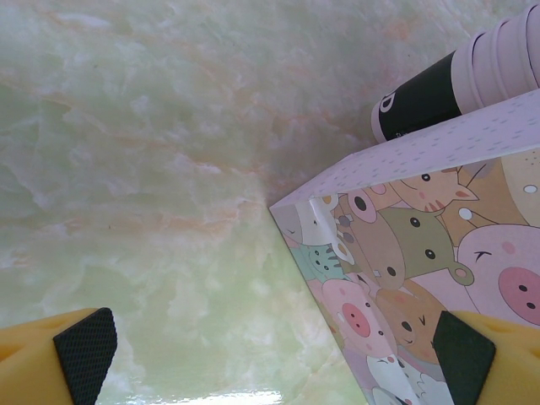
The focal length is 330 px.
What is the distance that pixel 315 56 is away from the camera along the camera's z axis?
0.32m

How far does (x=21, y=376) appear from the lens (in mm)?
62

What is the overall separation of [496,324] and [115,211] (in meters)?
0.20

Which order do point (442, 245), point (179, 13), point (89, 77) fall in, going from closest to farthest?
1. point (442, 245)
2. point (89, 77)
3. point (179, 13)

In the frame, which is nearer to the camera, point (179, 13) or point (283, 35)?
point (179, 13)

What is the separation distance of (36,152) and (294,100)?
0.20 m

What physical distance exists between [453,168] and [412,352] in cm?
13.0

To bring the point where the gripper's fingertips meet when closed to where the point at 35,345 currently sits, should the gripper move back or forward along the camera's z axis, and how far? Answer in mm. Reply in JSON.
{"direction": "back", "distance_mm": 27}

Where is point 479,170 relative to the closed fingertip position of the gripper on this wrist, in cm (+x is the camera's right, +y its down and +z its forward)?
(7.7, -4.2, 2.8)

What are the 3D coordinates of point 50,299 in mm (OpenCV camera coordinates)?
(-123, 54, 183)

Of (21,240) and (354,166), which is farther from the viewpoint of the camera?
(354,166)

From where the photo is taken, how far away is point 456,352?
0.275ft

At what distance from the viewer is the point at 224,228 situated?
0.795 ft

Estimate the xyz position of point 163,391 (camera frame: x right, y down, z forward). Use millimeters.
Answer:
(-67, 118, 206)

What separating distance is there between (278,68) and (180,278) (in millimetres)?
194

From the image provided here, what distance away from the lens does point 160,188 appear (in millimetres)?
223

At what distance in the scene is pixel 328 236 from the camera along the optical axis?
0.21 meters

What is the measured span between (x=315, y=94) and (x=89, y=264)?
0.764 feet

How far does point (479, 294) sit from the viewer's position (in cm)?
14.8

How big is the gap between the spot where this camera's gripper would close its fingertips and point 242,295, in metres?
0.15

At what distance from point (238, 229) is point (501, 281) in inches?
6.47

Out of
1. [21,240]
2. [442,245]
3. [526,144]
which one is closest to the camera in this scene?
[526,144]

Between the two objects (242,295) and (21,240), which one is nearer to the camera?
(21,240)

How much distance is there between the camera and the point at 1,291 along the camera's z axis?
0.17m

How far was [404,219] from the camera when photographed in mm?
161

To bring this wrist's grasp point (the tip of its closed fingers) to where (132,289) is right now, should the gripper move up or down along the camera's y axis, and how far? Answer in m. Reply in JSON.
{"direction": "down", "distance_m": 0.025}

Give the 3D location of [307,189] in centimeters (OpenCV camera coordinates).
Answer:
(2.8, -1.0, 24.7)
